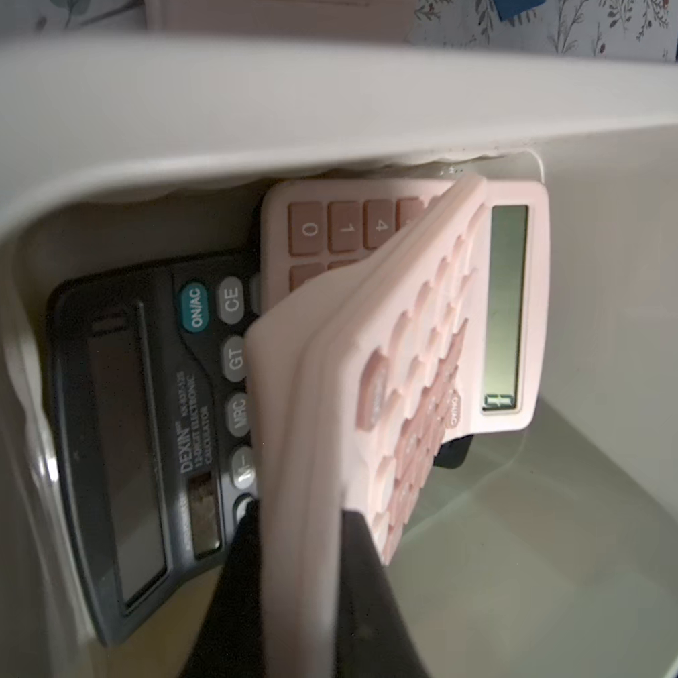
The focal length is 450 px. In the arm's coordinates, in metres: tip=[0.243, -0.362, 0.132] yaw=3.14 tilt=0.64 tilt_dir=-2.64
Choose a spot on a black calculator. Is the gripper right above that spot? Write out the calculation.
Black calculator: at (149, 405)
Spot straight below the gripper: (172, 398)
Error right in the image: about -0.008 m
Error up in the image: about -0.001 m
Image right, in the arm's axes = (cos(yaw), sin(yaw)) = (cos(3.14), sin(3.14)) = (-1.000, 0.002)
Image up, in the arm's axes = (-sin(yaw), cos(yaw)) = (-0.002, -1.000)
Move = error right * image right + error up * image up = -0.008 * (-1.000, 0.002) + (-0.001) * (-0.002, -1.000) = (0.008, 0.001) m
New position = tip + move = (0.243, -0.362) + (0.008, 0.001) = (0.251, -0.361) m
Length of the move = sqrt(0.008^2 + 0.001^2) = 0.008 m
Lined up (within 0.02 m)? 0.008 < 0.02, so yes
